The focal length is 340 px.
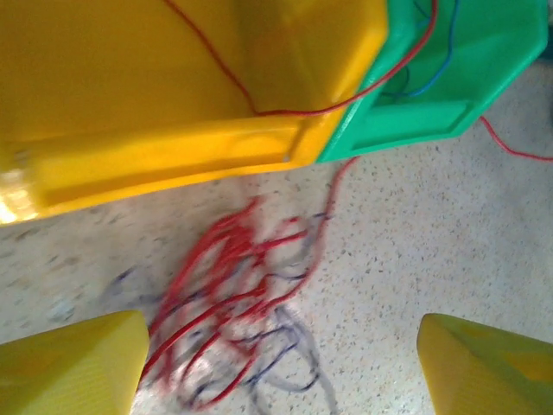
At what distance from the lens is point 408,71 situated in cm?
22.4

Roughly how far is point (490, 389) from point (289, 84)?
4.72 inches

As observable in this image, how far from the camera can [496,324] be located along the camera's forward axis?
0.31 meters

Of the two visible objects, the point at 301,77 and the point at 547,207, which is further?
the point at 547,207

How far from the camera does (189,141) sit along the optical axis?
111mm

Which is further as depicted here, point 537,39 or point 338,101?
point 537,39

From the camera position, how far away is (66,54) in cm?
12.4

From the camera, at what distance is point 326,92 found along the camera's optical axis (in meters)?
0.12

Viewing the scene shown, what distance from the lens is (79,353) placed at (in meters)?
0.07

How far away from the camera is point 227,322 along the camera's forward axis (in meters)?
0.17

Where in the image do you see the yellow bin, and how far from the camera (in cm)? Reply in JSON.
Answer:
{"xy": [174, 86], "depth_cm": 14.6}

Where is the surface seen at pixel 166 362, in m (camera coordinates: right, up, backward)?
(-0.050, -0.071, -0.153)

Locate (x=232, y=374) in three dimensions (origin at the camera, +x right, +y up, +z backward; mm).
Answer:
(-22, -86, -172)

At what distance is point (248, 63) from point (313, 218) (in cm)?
8.9

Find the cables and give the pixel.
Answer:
(234,286)

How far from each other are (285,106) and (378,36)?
0.05m

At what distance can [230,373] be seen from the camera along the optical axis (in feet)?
0.56

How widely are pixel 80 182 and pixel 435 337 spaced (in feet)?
0.35

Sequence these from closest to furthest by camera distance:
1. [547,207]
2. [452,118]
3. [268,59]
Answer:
[268,59] < [452,118] < [547,207]
